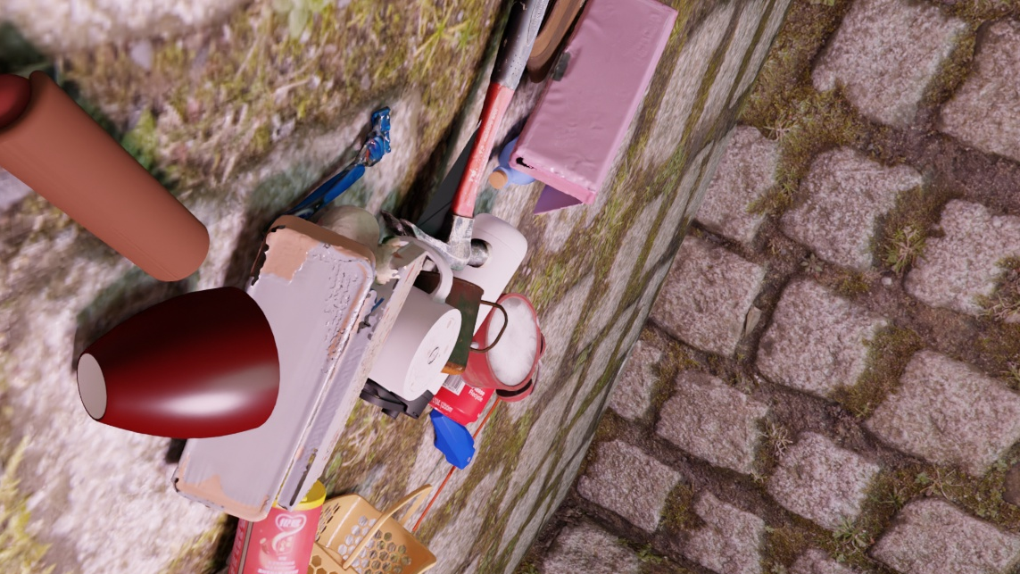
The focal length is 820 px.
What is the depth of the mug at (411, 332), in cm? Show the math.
Opposite edges: (439, 252), (403, 399)
Real span across the line of sight ~ 12.4 cm
Span in the image = sqrt((439 - 403)**2 + (399 - 252)**2) = 151 px
Depth = focal length * real span / span in the image = 820 * 12.4 / 151 = 67.3 cm
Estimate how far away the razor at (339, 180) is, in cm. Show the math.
Opposite edges: (390, 108), (295, 216)
Real span across the line of sight ~ 10.1 cm
Span in the image = sqrt((390 - 295)**2 + (216 - 108)**2) = 144 px
Depth = focal length * real span / span in the image = 820 * 10.1 / 144 = 57.5 cm
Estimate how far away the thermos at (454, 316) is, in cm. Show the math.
Opposite edges: (421, 229), (392, 416)
Real span across the line of sight ~ 19.3 cm
Span in the image = sqrt((421 - 392)**2 + (416 - 229)**2) = 189 px
Depth = focal length * real span / span in the image = 820 * 19.3 / 189 = 83.7 cm
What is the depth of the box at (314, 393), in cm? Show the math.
Opposite edges: (347, 236), (237, 517)
Real span across the line of sight ~ 21.4 cm
Span in the image = sqrt((347 - 237)**2 + (517 - 236)**2) = 302 px
Depth = focal length * real span / span in the image = 820 * 21.4 / 302 = 58.1 cm
